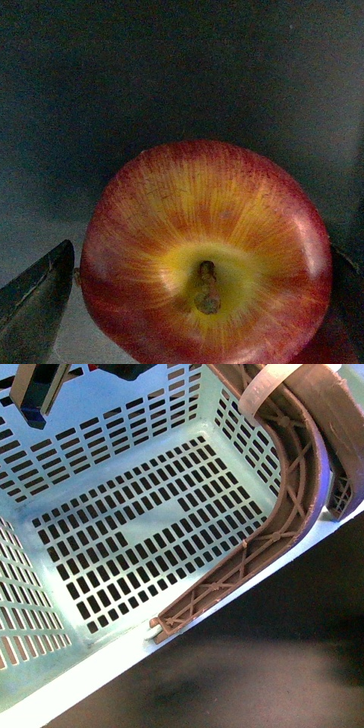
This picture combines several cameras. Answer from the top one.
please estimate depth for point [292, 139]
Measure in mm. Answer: 146 mm
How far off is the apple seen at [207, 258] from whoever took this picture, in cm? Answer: 8.1 cm
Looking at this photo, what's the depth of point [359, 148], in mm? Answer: 150 mm
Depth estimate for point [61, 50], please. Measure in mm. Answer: 126 mm
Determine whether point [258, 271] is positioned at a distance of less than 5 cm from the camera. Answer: no
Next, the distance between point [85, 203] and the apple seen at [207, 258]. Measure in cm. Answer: 7.2 cm
